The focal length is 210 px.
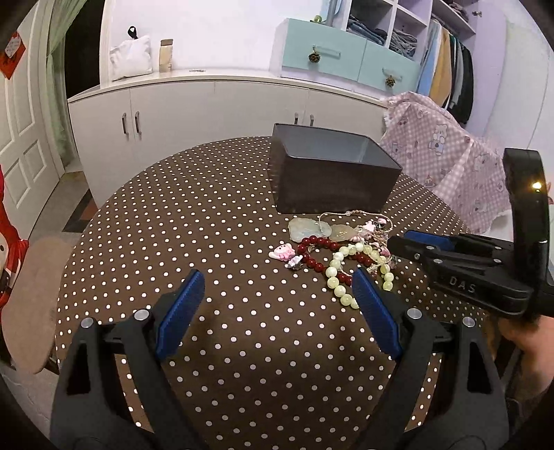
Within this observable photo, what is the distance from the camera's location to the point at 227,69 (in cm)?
96.4

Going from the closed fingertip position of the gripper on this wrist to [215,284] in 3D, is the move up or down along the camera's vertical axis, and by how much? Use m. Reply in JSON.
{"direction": "down", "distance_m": 0.020}

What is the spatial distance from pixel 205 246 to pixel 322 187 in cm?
12.6

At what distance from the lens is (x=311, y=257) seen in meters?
0.190

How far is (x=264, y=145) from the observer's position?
0.350 m

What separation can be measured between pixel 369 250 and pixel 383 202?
0.089m

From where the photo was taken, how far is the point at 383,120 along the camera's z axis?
87.0cm

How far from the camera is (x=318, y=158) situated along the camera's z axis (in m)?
0.204

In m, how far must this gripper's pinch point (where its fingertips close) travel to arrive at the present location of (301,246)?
0.060

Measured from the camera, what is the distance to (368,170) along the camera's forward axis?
20.7cm

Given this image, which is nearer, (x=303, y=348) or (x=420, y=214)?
(x=303, y=348)

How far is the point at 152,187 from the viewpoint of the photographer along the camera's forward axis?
22.8cm

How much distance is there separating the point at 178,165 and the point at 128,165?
0.828 metres

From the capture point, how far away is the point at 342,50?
716 millimetres

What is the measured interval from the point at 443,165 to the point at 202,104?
0.963 metres

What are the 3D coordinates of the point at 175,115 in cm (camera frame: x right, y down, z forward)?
(-41.8, -40.3, 73.8)

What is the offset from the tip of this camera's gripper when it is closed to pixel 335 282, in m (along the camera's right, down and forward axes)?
(0.046, 0.020, 0.029)

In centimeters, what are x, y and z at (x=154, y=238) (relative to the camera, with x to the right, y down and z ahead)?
(-11.5, 2.3, 17.5)

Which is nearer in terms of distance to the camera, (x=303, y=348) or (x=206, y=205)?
(x=303, y=348)

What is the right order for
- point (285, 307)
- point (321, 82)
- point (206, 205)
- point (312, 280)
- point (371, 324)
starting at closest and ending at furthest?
point (371, 324) < point (285, 307) < point (312, 280) < point (206, 205) < point (321, 82)

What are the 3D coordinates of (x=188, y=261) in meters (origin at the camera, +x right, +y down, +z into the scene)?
(-0.075, 0.040, 0.166)

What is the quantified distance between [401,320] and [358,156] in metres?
0.221

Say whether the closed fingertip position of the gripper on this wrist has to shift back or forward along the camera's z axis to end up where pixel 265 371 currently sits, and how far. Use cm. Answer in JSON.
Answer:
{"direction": "back", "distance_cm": 1.9}

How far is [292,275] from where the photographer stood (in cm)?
17.3

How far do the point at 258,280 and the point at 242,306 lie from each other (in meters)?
0.027

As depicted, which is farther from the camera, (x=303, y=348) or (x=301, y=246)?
(x=301, y=246)

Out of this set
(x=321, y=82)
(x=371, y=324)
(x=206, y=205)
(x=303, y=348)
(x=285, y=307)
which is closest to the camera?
(x=371, y=324)
